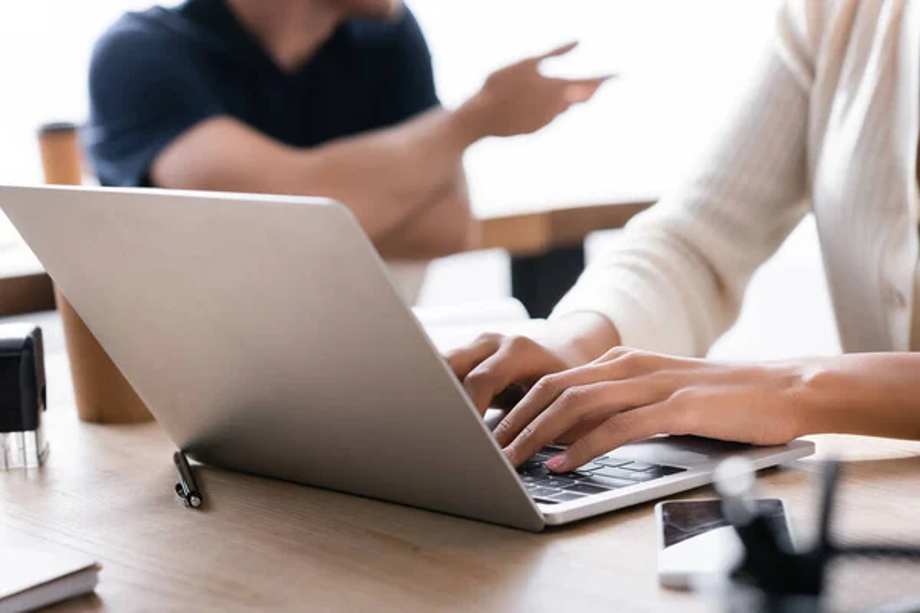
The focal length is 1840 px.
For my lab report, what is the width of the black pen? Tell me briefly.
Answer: Around 0.9cm across.
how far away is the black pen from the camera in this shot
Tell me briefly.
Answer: Looks like 100.6cm.
